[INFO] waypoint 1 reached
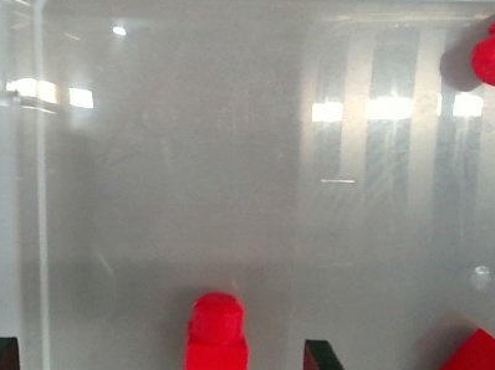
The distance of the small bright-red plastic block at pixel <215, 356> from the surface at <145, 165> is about 4.2 inches.
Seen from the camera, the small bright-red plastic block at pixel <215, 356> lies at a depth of 9.4 inches.
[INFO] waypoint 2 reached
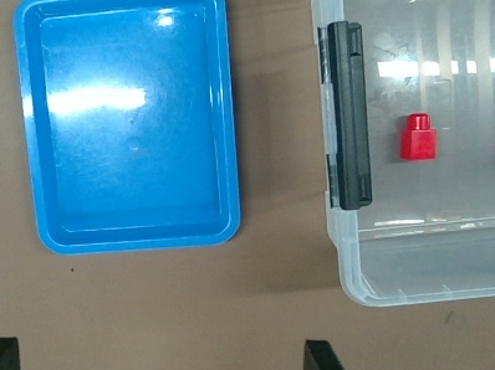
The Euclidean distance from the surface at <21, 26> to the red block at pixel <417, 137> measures 20.0 inches.
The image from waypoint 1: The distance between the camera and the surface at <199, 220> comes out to 10.5 inches.
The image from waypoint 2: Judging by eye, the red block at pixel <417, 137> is 24.4 inches from the camera.
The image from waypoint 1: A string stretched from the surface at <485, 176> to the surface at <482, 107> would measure 1.5 inches.
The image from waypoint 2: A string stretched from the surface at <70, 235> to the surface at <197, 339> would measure 8.9 inches.
